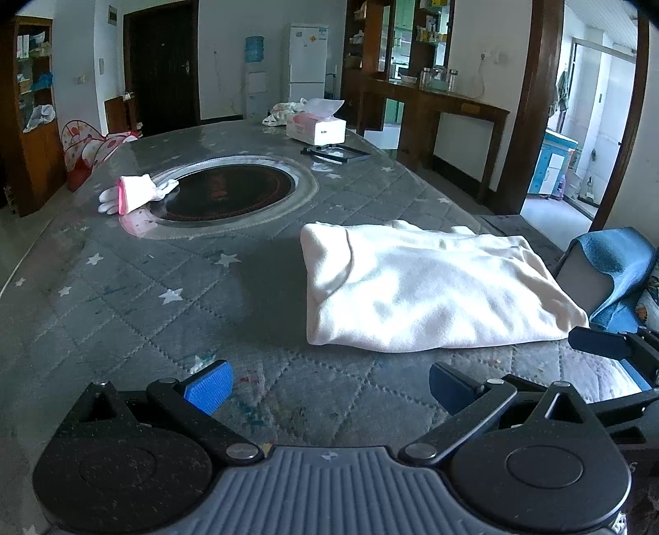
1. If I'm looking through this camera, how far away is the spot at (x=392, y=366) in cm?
around 21.3cm
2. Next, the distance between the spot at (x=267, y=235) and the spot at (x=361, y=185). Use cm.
around 19.8cm
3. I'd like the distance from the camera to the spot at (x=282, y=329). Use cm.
around 23.2cm
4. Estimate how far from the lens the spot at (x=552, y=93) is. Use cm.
around 137.5cm
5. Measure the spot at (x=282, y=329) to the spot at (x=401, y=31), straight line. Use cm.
around 437.5cm
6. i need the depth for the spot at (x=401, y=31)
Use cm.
around 284.0cm
